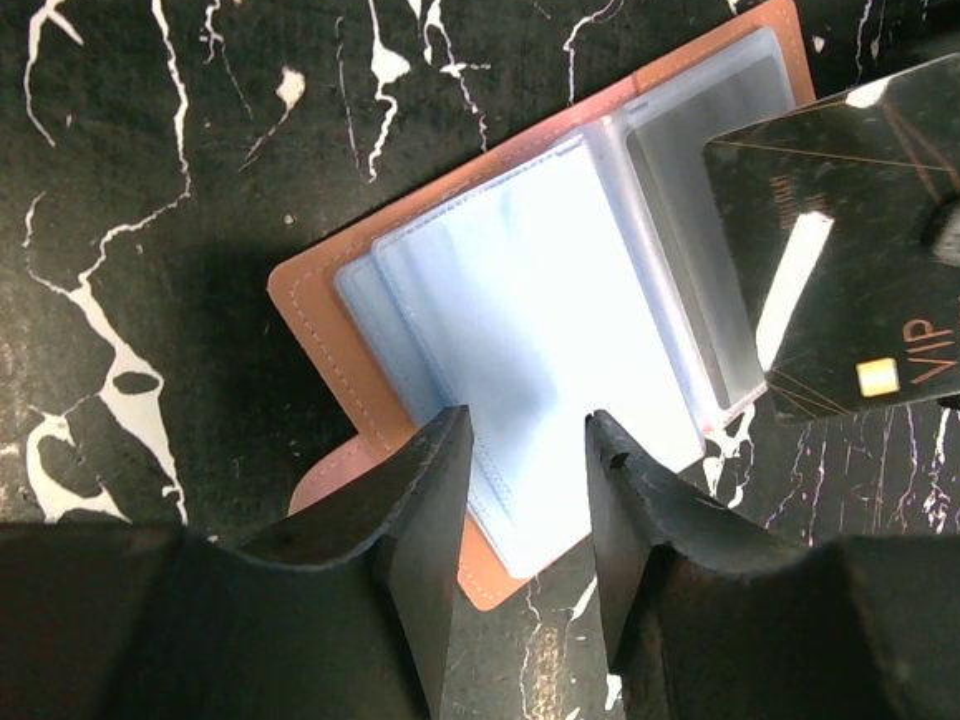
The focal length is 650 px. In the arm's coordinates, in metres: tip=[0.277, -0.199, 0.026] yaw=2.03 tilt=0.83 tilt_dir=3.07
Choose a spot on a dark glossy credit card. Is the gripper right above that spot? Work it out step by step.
Dark glossy credit card: at (838, 252)
Going straight down, the gripper lands at: (505, 414)
Error right in the picture ~ 0.069 m
Error up in the picture ~ 0.041 m
Picture right, in the arm's axes = (cos(yaw), sin(yaw)) = (cos(2.03), sin(2.03)) = (-0.443, 0.896)
Picture up, in the arm's axes = (-sin(yaw), cos(yaw)) = (-0.896, -0.443)
Move = error right * picture right + error up * picture up = 0.069 * (-0.443, 0.896) + 0.041 * (-0.896, -0.443) = (-0.067, 0.044) m
Goal = tip + move = (0.277, -0.199) + (-0.067, 0.044) = (0.210, -0.155) m
Distance to move = sqrt((-0.067)**2 + 0.044**2) = 0.080 m
Lined up (within 0.02 m)? 0.080 >= 0.02, so no
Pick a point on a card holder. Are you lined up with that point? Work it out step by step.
Card holder: at (498, 302)
Going straight down, the gripper lands at: (505, 414)
Error right in the picture ~ -0.003 m
Error up in the picture ~ 0.027 m
Picture right, in the arm's axes = (cos(yaw), sin(yaw)) = (cos(2.03), sin(2.03)) = (-0.443, 0.896)
Picture up, in the arm's axes = (-sin(yaw), cos(yaw)) = (-0.896, -0.443)
Move = error right * picture right + error up * picture up = -0.003 * (-0.443, 0.896) + 0.027 * (-0.896, -0.443) = (-0.023, -0.015) m
Goal = tip + move = (0.277, -0.199) + (-0.023, -0.015) = (0.254, -0.214) m
Distance to move = sqrt((-0.023)**2 + (-0.015)**2) = 0.027 m
Lined up (within 0.02 m)? 0.027 >= 0.02, so no
